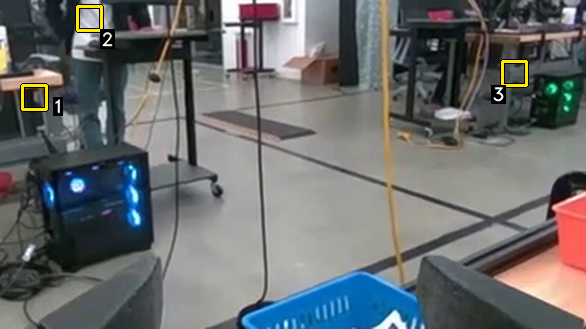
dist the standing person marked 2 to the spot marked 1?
1.5 feet
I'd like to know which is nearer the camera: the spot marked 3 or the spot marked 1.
The spot marked 1
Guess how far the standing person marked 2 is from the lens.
7.8 feet
